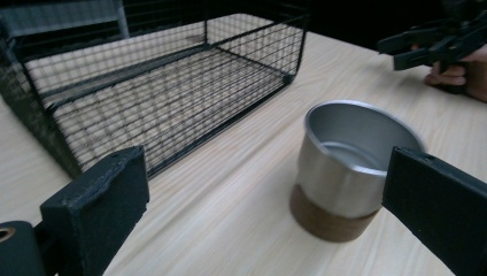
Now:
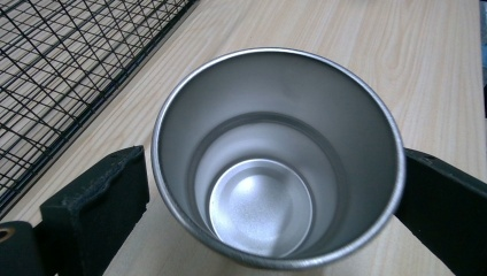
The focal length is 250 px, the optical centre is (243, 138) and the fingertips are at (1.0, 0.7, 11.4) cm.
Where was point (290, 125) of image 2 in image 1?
[356, 152]
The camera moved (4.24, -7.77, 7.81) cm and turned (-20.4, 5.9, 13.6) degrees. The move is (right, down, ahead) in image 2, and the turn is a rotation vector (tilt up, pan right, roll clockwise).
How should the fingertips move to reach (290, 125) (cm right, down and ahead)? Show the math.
Match in image 1: (356, 152)
Lens distortion: small
Corrected for the turn = (356, 152) rotated by (20.4, -5.9, -13.6) degrees = (322, 37)
Shift in y = 37 - 125 = -88 px
Pixels from centre = 37 - 138 = -101 px
Depth = (focal length · move down - pixels from centre · move ahead) / shift = (250 · (-7.77) - (-101) · 7.81) / (-88) = (-1942.5 - (-788.81)) / (-88) = -1153.69 / (-88) = 13.1 cm
Right of the camera = (x - centre x) · depth / focal length = (290 - 243) · 13.1 / 250 = 2.5 cm
Down from the camera = (y - centre y) · depth / focal length = (125 - 138) · 13.1 / 250 = -0.7 cm
From the fingertips = (right, down, depth) - fingertips = (2.5, -0.7, 13.1) - (1.0, 0.7, 11.4) = (1.5, -1.4, 1.7) cm
If I closed now, would that point be between the fingertips? no
